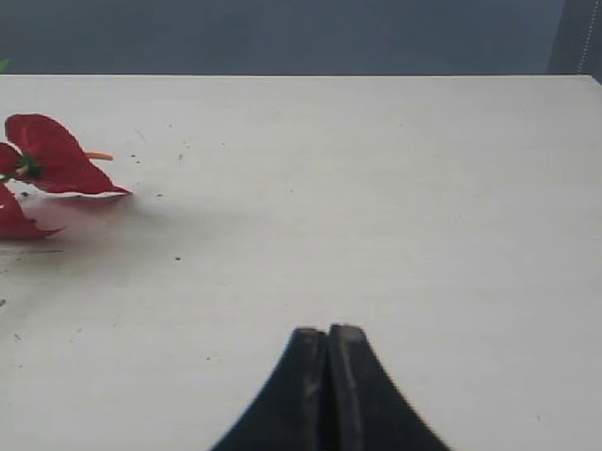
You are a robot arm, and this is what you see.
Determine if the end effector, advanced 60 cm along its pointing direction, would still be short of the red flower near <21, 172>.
no
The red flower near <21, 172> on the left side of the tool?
yes
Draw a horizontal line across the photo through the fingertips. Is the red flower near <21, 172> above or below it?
above
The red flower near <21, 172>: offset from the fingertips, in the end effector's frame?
left by 20.4 cm, down by 5.2 cm, forward by 29.9 cm
